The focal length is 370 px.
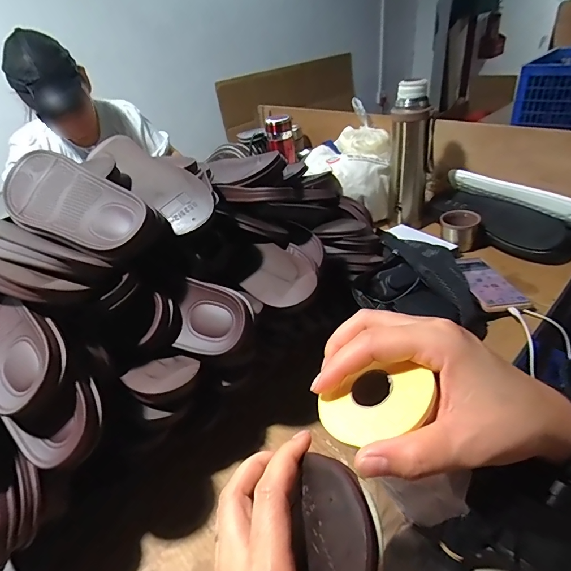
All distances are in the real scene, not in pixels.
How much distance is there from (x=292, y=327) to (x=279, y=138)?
610 millimetres

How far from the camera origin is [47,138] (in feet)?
3.495

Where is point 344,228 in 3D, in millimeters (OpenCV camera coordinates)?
(107, -105, 676)

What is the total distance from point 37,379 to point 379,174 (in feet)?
2.470

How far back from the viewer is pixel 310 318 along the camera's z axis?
0.525m

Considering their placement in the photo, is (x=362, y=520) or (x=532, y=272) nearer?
(x=362, y=520)

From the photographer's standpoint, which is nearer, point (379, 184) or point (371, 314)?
point (371, 314)

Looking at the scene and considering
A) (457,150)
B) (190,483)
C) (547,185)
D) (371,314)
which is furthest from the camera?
(457,150)

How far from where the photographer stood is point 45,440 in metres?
0.323

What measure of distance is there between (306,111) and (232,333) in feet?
3.108

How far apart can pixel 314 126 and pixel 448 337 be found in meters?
1.120

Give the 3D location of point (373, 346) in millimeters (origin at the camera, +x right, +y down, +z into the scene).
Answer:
(51, 36, 214)

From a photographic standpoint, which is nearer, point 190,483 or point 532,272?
point 190,483

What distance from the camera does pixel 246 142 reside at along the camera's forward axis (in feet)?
3.302

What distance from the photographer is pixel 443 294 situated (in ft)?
1.825

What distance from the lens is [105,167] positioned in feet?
1.559

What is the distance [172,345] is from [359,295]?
304 millimetres

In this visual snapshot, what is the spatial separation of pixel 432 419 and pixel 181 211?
36.9 centimetres

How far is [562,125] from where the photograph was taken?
71.83 inches

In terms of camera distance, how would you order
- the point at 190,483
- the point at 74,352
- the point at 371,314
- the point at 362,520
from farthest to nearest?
the point at 190,483, the point at 74,352, the point at 371,314, the point at 362,520

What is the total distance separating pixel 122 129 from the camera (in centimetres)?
116.8

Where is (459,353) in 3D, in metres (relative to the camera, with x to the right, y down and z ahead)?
(0.095, 0.037, 0.201)

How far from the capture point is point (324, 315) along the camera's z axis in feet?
1.788
